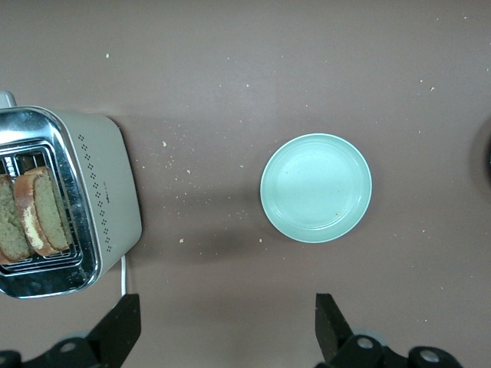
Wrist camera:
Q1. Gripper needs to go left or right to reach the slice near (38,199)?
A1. left

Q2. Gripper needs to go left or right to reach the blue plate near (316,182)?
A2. right

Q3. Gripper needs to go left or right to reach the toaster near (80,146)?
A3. left

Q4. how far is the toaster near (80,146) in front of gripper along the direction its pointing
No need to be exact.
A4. 23 cm

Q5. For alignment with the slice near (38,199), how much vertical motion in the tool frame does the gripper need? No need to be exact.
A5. 3 cm up

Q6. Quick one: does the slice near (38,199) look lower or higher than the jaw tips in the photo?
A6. higher

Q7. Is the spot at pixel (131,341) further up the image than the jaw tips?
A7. no

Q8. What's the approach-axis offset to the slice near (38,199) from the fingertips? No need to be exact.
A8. 17 cm

